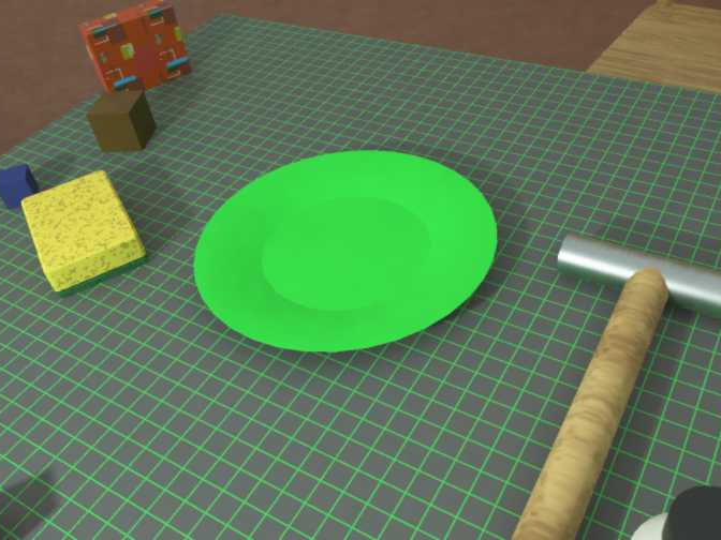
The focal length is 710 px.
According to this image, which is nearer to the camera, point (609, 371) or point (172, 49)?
point (609, 371)

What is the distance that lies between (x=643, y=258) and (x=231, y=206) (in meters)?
0.29

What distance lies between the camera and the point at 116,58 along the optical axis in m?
0.68

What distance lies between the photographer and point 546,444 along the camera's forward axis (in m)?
0.37

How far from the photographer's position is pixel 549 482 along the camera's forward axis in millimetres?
326

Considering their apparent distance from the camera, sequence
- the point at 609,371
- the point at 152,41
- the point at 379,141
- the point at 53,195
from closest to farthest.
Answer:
the point at 609,371
the point at 53,195
the point at 379,141
the point at 152,41

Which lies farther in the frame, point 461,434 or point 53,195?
point 53,195

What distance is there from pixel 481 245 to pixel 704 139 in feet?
0.73

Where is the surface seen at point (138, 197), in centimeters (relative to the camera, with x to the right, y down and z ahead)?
(-18.0, -5.9, 57.7)

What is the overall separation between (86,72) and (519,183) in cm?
243.7

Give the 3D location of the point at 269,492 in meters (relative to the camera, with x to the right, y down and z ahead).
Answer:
(-0.047, 0.116, 0.367)

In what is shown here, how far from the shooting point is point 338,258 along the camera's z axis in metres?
0.49

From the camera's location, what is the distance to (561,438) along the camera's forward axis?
0.34 meters

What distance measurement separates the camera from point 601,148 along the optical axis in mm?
553

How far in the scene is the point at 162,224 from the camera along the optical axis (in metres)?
0.55

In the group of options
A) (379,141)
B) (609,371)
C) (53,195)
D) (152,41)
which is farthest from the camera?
(152,41)

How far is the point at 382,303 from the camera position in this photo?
0.45m

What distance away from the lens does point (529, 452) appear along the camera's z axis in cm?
36.6

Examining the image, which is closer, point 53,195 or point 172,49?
point 53,195

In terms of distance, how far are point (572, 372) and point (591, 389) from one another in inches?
1.55

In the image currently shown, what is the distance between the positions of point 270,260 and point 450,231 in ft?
0.41

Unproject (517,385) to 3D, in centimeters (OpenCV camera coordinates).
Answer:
(8.9, 6.5, 39.7)

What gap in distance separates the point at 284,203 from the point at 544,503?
301mm
